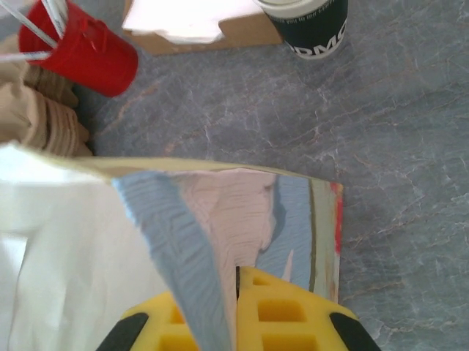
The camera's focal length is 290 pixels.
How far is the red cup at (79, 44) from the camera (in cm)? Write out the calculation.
True size ≈ 8.4 cm
Edge pixels: (66, 77), (92, 17)
Size in the image = √((92 - 66)² + (77 - 17)²) = 65 px
Depth = focal length · true size / size in the image = 290 · 8.4 / 65 = 37.5 cm
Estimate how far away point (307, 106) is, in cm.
31.9
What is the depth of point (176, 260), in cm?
6.3
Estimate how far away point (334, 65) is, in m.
0.312
